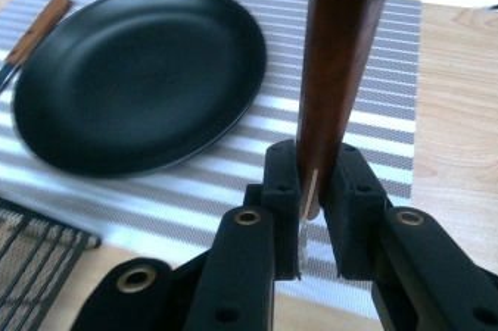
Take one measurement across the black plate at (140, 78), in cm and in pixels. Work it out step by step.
Physical size ≈ 21.2 cm
Opposite edges: (13, 111), (264, 48)
Size in the image = √((264 - 13)² + (111 - 48)²) = 259 px
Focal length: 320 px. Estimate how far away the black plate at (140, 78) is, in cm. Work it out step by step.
Depth = focal length × physical size / size in the image = 320 × 21.2 / 259 = 26.2 cm
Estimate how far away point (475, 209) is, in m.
0.221
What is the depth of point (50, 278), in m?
0.207
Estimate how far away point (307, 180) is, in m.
0.092
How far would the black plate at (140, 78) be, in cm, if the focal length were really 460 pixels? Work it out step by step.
Depth = focal length × physical size / size in the image = 460 × 21.2 / 259 = 37.7 cm
